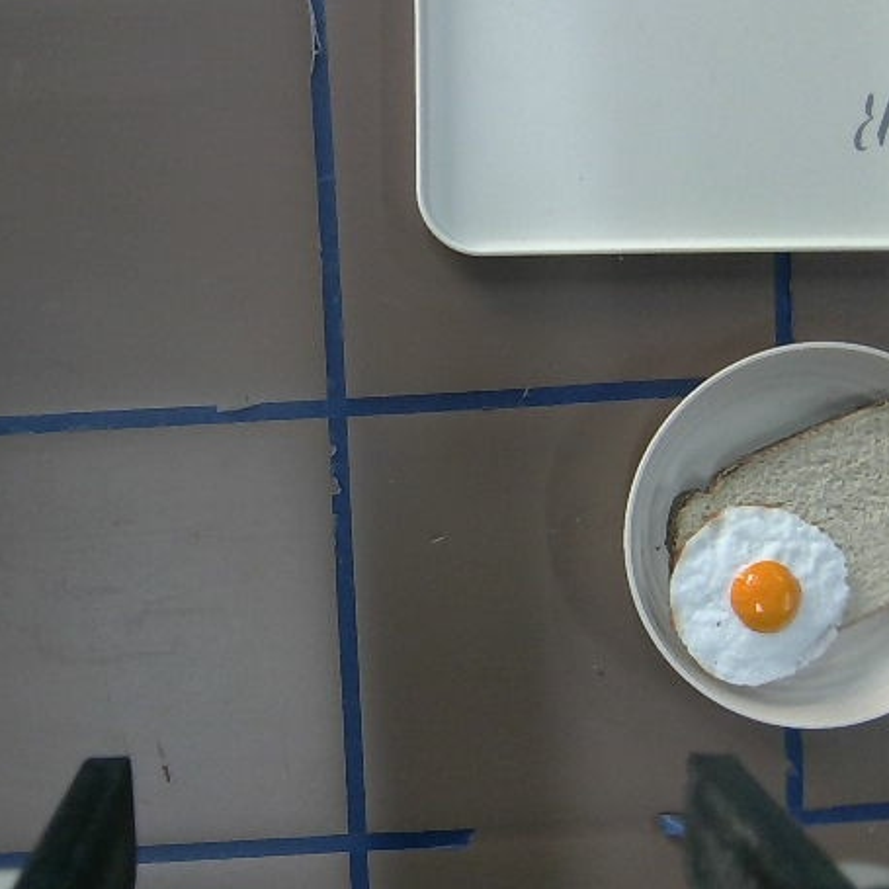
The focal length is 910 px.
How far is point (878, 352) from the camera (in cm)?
45.6
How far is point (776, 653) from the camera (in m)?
0.465
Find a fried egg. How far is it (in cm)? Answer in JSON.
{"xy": [759, 583], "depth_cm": 45.7}
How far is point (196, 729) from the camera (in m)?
0.495
